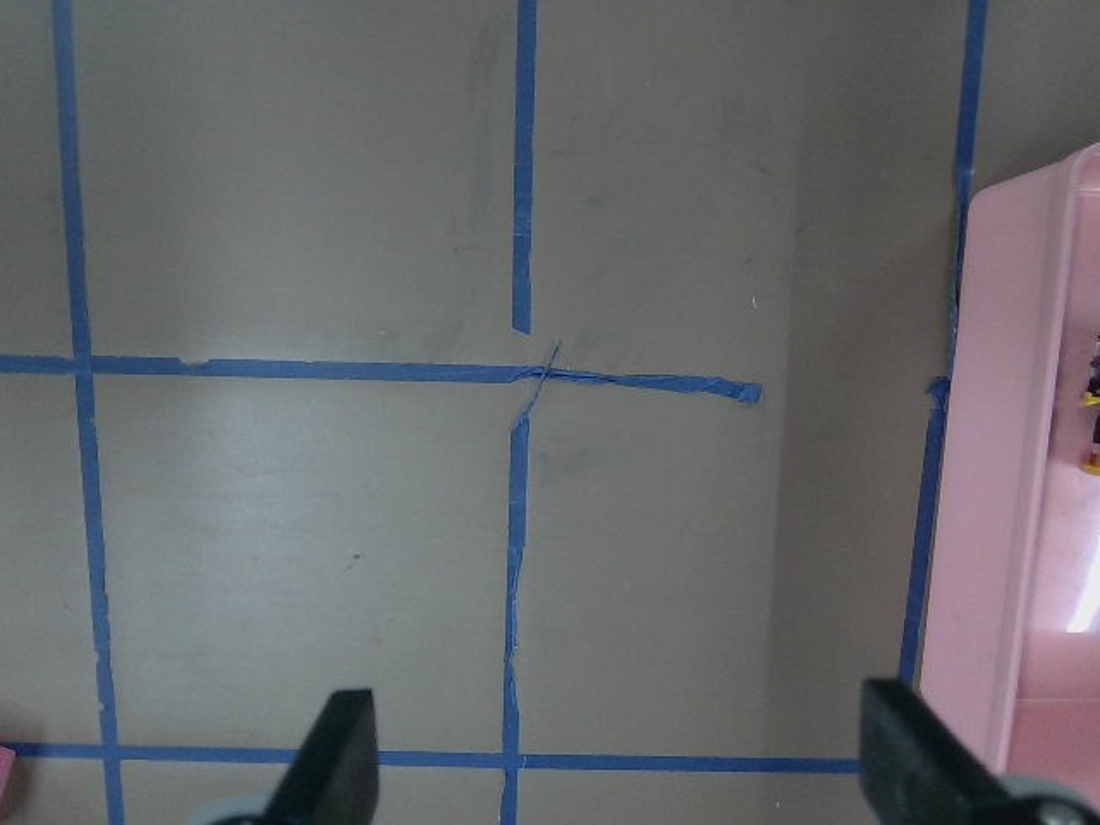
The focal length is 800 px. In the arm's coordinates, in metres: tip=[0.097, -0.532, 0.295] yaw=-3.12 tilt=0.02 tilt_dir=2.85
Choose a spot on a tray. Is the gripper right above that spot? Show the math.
Tray: pixel (1014, 518)
Going straight down, the gripper lands at: (568, 460)
Error right in the picture ≈ 0.206 m
Error up in the picture ≈ -0.018 m
Picture right, in the arm's axes = (cos(yaw), sin(yaw)) = (cos(-3.12), sin(-3.12)) = (-1.000, -0.022)
Picture up, in the arm's axes = (-sin(yaw), cos(yaw)) = (0.022, -1.000)
Move = error right × picture right + error up × picture up = 0.206 × (-1.000, -0.022) + (-0.018) × (0.022, -1.000) = (-0.206, 0.013) m
Target = tip + move = (0.097, -0.532) + (-0.206, 0.013) = (-0.109, -0.519) m
Length of the move = √((-0.206)² + 0.013²) = 0.206 m
Lined up (within 0.02 m)? 0.206 ≥ 0.02, so no
